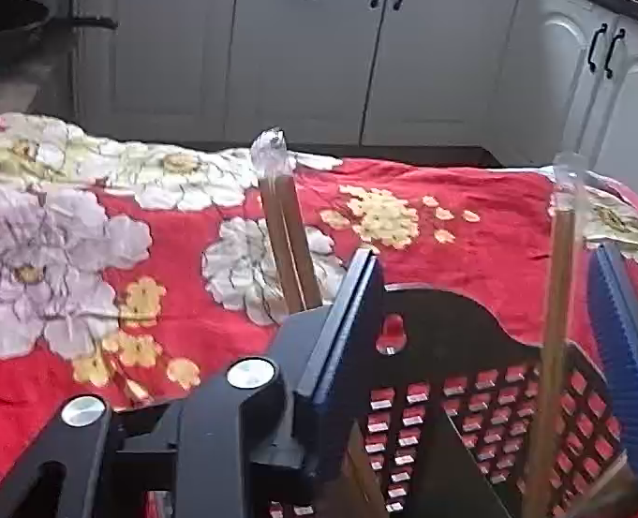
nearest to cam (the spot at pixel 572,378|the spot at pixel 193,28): spot at pixel 572,378
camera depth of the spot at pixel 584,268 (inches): 19
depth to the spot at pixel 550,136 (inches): 57
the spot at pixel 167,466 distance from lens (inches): 3
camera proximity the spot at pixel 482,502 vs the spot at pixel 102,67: spot at pixel 482,502
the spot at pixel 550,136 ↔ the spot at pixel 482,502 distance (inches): 56
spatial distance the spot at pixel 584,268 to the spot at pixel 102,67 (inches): 53
